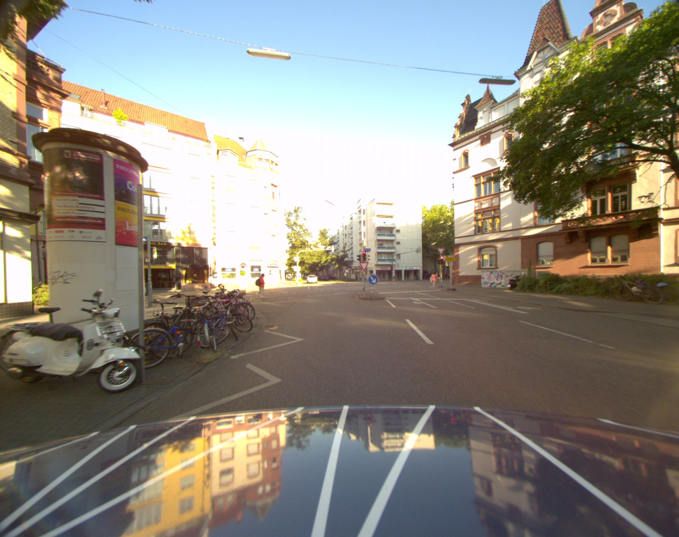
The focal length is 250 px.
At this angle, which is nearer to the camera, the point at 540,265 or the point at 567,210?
the point at 567,210

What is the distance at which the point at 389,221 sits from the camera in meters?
56.9

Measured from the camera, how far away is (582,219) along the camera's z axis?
1738cm

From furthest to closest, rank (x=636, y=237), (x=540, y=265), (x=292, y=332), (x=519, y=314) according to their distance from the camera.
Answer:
(x=540, y=265) → (x=636, y=237) → (x=519, y=314) → (x=292, y=332)

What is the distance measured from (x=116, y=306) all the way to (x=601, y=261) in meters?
34.9

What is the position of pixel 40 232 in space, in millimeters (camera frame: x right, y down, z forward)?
(-5185, -608, 4600)

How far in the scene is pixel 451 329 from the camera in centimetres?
735

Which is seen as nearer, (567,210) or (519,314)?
(519,314)

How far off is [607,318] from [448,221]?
54.7 m

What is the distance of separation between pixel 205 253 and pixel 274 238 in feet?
30.1

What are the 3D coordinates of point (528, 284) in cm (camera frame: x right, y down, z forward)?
(1345, 114, 1773)

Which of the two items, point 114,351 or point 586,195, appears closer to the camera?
point 114,351

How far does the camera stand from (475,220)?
93.5 feet

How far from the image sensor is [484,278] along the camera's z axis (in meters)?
23.2

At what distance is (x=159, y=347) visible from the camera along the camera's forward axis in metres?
4.39

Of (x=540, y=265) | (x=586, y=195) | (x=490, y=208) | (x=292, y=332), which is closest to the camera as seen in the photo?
(x=292, y=332)

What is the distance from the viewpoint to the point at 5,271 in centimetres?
840

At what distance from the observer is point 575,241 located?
21.1 m

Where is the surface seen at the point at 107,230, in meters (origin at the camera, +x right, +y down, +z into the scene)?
(-4.43, -0.73, 5.02)

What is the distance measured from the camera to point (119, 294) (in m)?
5.16

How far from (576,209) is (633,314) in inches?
485

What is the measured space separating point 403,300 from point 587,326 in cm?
807

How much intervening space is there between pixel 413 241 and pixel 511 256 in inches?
1353
